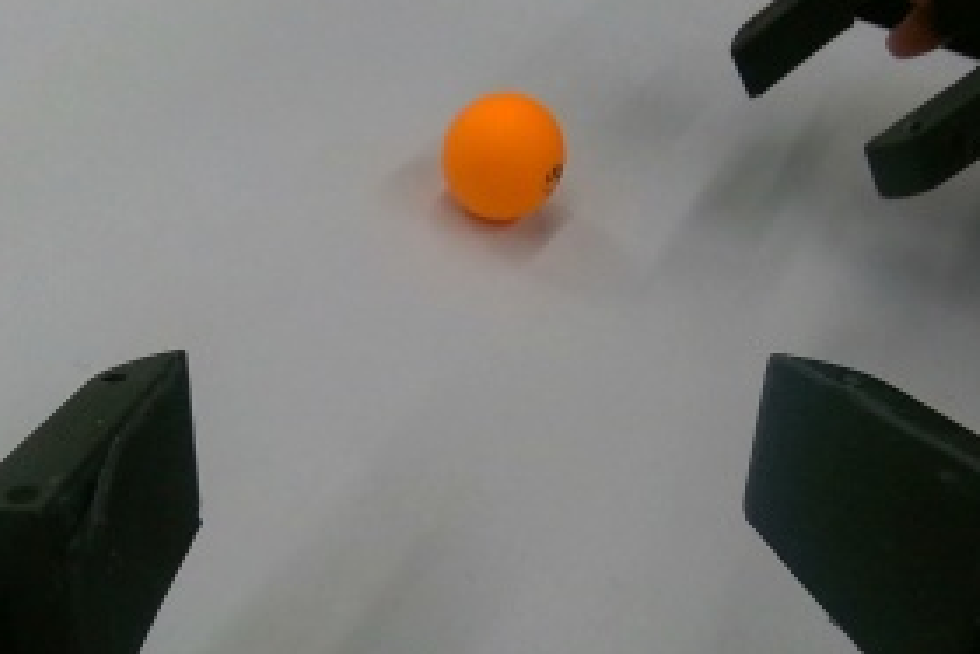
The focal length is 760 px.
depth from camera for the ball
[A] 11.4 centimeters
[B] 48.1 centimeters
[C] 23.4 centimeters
C
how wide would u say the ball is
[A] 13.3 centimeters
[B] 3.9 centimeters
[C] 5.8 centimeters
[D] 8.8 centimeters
B
